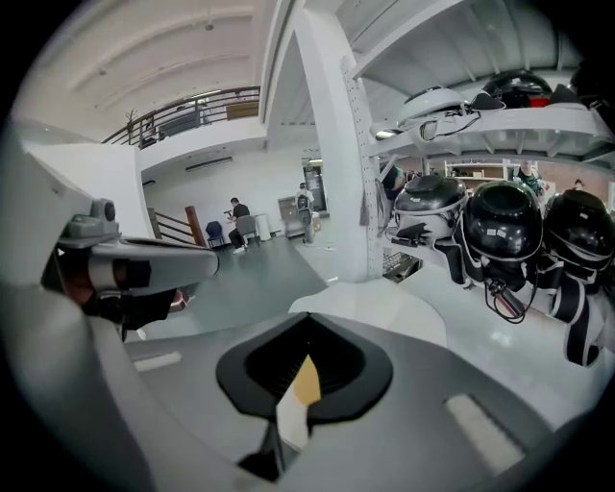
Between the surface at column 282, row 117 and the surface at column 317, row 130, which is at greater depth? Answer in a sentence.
It would be the surface at column 282, row 117.
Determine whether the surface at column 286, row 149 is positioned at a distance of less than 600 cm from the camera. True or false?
True
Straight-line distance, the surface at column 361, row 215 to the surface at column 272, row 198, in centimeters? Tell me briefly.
About 355 cm.
